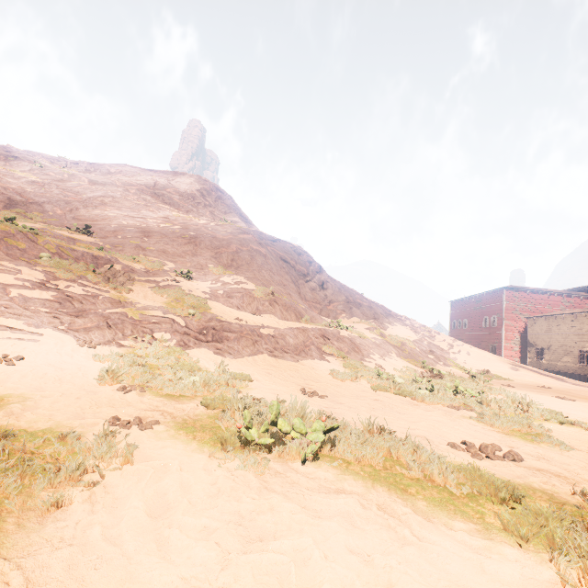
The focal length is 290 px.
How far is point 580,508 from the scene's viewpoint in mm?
2689

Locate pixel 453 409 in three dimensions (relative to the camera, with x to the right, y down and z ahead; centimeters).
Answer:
(375, 271, 691)

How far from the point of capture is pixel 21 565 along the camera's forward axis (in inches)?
55.8

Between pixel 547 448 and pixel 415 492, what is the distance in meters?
3.46

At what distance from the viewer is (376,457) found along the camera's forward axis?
10.3 ft

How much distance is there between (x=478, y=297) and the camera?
1820 inches

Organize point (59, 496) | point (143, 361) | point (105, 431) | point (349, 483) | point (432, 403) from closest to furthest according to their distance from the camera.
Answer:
point (59, 496) < point (349, 483) < point (105, 431) < point (143, 361) < point (432, 403)

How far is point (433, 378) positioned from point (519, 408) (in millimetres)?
4543

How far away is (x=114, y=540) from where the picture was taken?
5.51ft

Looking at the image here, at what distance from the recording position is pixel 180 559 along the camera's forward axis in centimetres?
159

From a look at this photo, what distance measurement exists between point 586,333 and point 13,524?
41515mm

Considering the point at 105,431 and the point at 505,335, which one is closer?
the point at 105,431

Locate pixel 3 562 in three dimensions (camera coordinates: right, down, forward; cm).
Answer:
(-139, 128, 140)

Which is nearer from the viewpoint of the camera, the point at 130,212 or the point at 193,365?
the point at 193,365

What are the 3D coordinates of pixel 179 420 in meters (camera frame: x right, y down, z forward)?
(-1.48, 1.63, 3.80)

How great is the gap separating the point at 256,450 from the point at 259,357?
20.2 ft

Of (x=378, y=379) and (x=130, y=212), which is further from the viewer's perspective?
(x=130, y=212)

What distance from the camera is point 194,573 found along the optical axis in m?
1.51

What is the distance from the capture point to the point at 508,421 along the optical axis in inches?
225

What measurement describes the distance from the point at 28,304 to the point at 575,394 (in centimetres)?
2246

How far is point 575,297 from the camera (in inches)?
1540

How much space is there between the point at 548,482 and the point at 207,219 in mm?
31370

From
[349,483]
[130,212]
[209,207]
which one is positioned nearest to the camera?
[349,483]
